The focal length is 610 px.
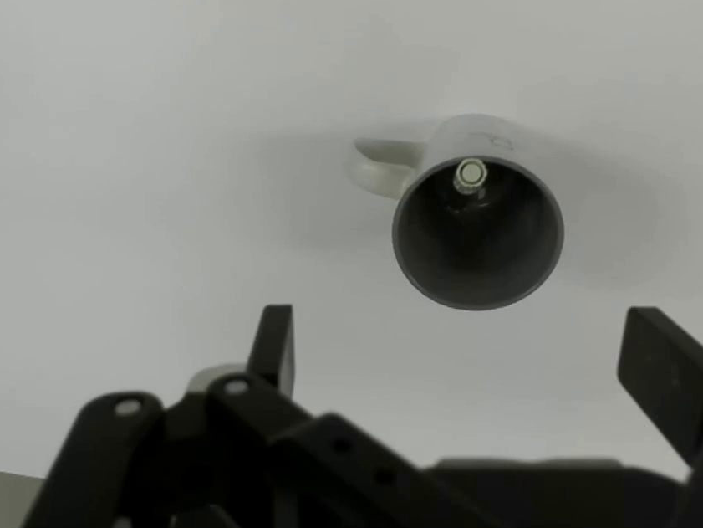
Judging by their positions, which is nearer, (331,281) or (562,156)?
(562,156)

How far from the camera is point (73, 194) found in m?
0.473

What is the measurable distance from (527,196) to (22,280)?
1.368ft

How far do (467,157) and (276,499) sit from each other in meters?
0.219

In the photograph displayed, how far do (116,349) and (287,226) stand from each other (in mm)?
206

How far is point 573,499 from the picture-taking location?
9.0 centimetres

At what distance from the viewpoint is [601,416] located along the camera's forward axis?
0.490 m

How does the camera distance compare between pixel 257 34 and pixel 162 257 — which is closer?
pixel 257 34

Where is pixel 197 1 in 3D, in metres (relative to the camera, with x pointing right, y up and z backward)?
(-0.099, 0.169, -0.393)

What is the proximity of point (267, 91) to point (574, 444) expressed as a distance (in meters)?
0.370

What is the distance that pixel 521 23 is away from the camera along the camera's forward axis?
369mm

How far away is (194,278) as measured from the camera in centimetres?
49.0

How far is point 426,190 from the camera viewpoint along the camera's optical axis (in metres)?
0.409

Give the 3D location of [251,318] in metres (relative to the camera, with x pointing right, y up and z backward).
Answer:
(-0.082, -0.044, -0.500)

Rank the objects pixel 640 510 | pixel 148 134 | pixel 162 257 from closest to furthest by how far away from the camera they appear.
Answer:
pixel 640 510 → pixel 148 134 → pixel 162 257

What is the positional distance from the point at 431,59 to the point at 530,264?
0.150 m

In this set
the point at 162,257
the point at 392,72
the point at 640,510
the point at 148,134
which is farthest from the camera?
the point at 162,257

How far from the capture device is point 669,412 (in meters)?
0.138

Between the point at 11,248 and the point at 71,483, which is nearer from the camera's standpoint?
the point at 71,483

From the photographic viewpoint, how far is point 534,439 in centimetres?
51.1

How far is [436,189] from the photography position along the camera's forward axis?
16.30 inches

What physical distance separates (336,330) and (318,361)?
0.113ft

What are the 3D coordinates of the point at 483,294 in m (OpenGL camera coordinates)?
(0.071, -0.016, -0.330)
